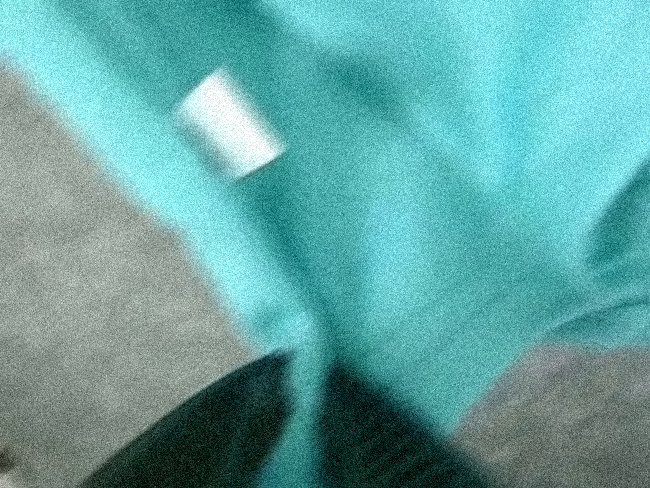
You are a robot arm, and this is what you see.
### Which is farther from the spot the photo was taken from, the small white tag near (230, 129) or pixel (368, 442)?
the small white tag near (230, 129)

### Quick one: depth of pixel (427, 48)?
127mm

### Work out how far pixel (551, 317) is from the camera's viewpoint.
140mm

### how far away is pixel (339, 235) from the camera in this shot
147mm

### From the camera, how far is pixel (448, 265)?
143mm

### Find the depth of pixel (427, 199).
141mm

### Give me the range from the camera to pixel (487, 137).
132mm

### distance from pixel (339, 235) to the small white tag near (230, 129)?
30mm

